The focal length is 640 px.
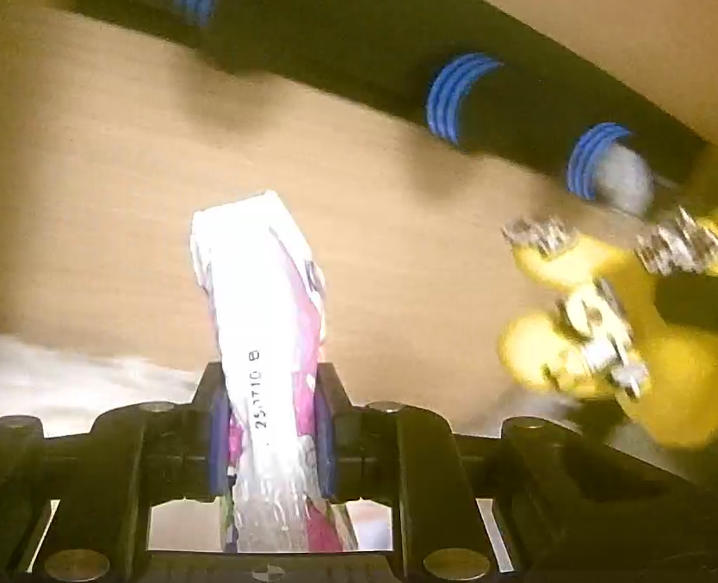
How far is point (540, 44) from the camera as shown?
0.371 m

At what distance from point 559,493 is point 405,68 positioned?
304 millimetres

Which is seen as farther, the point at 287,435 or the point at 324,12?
the point at 324,12

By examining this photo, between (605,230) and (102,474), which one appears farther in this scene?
(605,230)

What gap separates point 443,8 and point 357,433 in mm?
293

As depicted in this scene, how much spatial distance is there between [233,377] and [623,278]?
143mm

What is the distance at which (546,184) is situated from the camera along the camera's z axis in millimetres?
458

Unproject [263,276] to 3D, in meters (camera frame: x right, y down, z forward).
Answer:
(-0.021, -0.003, 0.140)

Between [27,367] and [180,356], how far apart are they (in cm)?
10.6

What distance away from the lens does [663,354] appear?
200mm

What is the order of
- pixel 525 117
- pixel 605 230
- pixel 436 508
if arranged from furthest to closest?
1. pixel 605 230
2. pixel 525 117
3. pixel 436 508

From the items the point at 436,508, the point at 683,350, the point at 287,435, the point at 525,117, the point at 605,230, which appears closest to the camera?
the point at 436,508

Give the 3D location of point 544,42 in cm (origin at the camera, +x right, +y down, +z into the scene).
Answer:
(12.0, -15.1, 37.2)

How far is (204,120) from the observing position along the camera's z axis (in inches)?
13.01

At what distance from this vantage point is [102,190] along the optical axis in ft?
1.078

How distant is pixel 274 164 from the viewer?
0.363m

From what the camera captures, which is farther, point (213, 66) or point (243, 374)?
point (213, 66)

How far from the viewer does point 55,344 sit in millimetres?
367

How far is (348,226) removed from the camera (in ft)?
1.335

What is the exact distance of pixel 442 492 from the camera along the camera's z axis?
82mm

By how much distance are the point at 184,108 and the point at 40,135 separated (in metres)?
0.079

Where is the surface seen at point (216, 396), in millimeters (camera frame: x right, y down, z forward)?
(-27, 21, 123)

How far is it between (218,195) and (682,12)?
1.210 ft
